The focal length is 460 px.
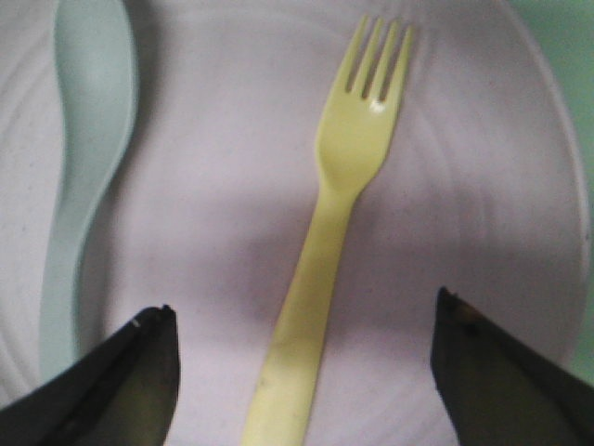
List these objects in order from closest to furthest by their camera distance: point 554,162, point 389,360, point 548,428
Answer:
1. point 548,428
2. point 554,162
3. point 389,360

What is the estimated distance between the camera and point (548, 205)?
0.15 m

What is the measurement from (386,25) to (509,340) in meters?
0.12

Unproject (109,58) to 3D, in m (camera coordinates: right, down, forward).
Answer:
(-0.067, -0.056, 0.169)

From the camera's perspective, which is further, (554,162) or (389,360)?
(389,360)

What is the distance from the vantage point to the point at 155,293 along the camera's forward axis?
0.568 ft

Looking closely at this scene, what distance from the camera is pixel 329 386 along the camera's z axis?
0.569ft

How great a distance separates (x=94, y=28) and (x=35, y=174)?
5.8 cm

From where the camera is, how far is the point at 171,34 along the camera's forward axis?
16.8cm

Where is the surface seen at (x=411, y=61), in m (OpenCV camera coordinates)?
(0.042, -0.053, 0.163)

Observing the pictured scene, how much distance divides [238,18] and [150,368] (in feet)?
0.41

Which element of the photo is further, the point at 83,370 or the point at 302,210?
the point at 302,210

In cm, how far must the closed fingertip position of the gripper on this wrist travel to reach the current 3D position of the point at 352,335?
6.0

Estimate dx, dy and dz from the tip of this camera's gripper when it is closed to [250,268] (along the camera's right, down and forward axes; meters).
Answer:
(-0.020, -0.011, 0.056)

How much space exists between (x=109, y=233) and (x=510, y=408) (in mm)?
144

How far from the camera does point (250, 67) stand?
168mm

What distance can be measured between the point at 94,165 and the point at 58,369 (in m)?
0.08

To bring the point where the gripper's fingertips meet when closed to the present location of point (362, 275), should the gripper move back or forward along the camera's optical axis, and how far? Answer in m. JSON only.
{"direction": "forward", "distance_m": 0.051}

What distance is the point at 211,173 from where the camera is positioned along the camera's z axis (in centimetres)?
17.0

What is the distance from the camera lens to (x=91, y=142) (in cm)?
17.1

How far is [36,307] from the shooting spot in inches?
6.89

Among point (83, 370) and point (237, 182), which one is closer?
point (83, 370)

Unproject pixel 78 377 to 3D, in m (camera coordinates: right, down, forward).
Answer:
(-0.038, 0.029, 0.081)

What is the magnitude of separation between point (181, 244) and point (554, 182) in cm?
13.1

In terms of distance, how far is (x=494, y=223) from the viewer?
0.16 meters

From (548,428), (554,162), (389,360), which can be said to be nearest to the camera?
(548,428)

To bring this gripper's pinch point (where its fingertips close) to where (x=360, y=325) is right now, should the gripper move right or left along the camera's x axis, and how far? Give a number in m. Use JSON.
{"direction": "right", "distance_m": 0.022}
